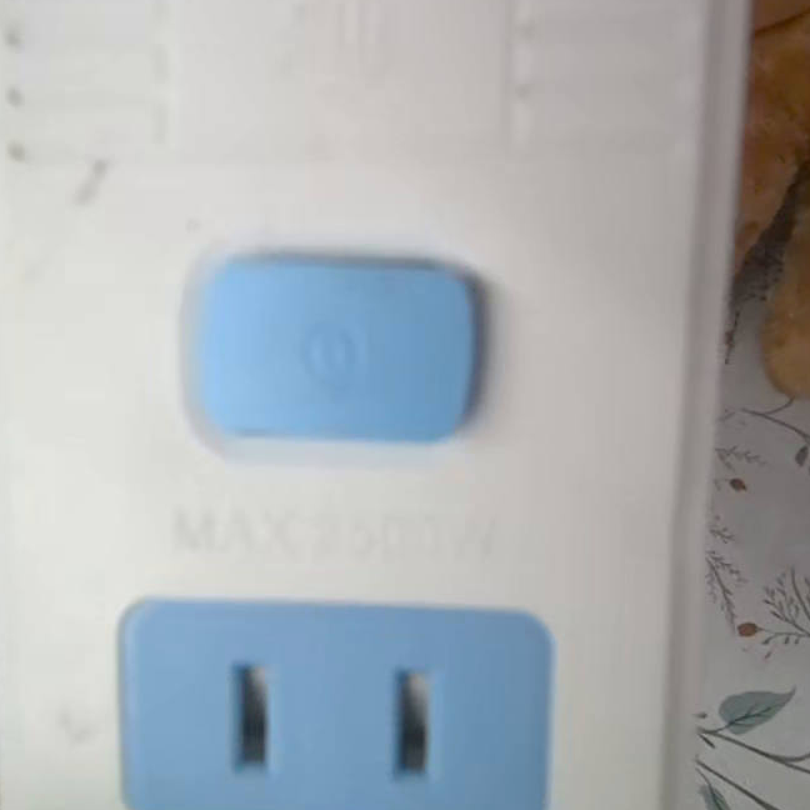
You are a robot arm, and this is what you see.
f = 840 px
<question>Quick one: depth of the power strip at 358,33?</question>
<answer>5.6 cm, roughly.</answer>
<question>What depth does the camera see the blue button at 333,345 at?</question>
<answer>It's roughly 5.7 cm from the lens.</answer>
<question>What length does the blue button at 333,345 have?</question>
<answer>About 1.9 cm, I think.</answer>
